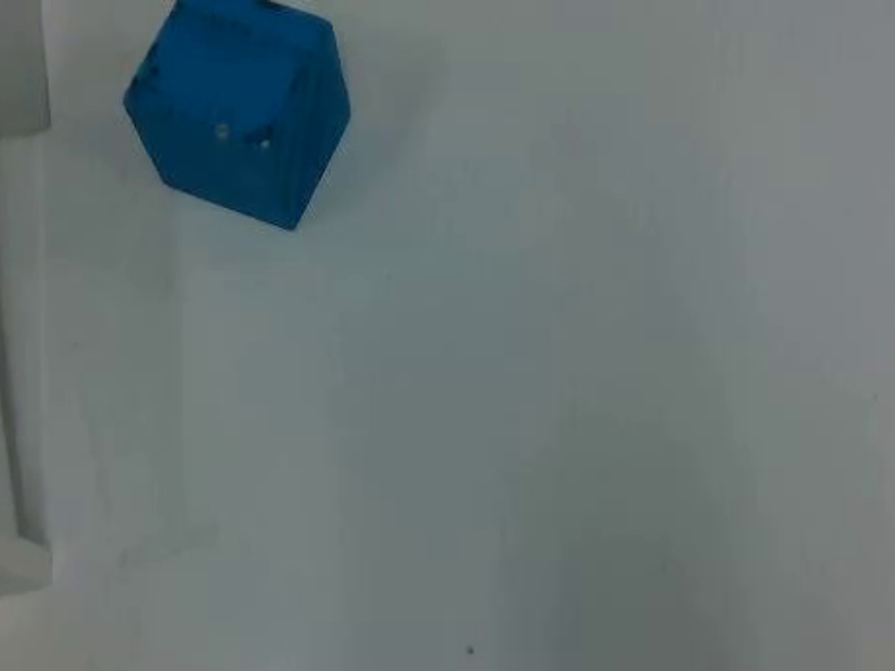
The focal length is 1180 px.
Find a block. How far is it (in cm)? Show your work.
Pixel: (236, 115)
Edge pixels: (142, 61), (339, 140)
Apparent size = sqrt((339 - 142)**2 + (140 - 61)**2) = 212 px
Physical size ~ 6.9 cm
Depth = focal length * physical size / apparent size = 1180 * 6.9 / 212 = 38.4 cm
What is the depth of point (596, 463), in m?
0.366
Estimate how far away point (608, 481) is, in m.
0.364
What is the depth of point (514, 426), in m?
0.371
